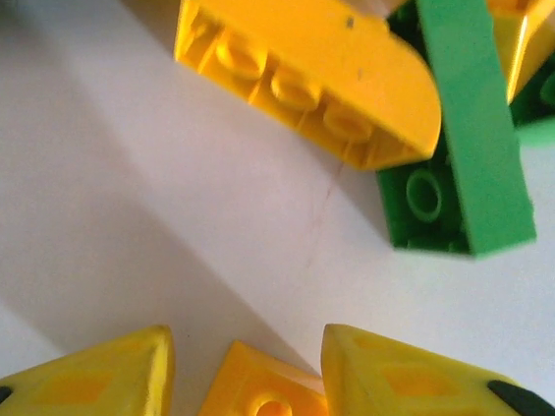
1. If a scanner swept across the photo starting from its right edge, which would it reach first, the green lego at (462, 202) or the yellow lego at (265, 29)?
the green lego
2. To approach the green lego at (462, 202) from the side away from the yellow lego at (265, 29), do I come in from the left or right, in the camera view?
right
